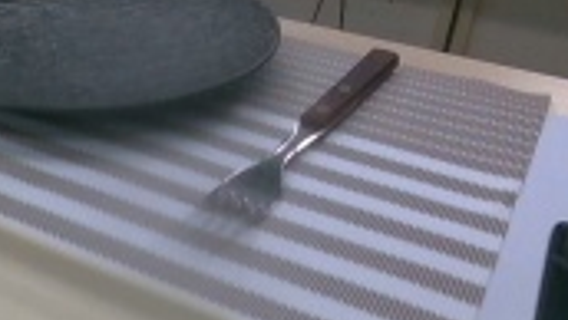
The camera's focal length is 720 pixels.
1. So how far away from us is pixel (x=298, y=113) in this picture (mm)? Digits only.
357
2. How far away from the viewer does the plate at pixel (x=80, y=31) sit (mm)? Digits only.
395
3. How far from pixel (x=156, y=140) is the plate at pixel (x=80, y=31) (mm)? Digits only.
116
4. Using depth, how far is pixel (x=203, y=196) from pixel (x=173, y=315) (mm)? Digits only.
78
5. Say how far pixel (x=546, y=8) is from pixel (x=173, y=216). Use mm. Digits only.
1319
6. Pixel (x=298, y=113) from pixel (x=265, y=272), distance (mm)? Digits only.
124
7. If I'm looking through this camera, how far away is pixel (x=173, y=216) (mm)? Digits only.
270
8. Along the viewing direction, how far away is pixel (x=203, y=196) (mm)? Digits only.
285
